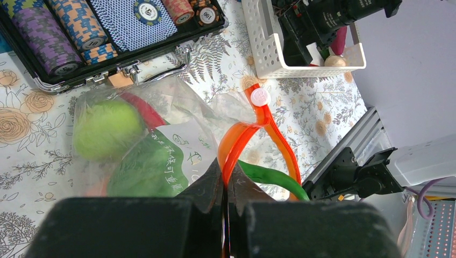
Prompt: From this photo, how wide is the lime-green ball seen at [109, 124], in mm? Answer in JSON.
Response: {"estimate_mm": 77}

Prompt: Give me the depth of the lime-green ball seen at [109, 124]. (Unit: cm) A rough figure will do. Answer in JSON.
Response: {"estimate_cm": 25}

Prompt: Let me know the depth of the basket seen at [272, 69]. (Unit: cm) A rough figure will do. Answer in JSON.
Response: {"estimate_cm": 43}

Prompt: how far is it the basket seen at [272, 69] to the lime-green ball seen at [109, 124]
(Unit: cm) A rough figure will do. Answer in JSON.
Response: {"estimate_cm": 29}

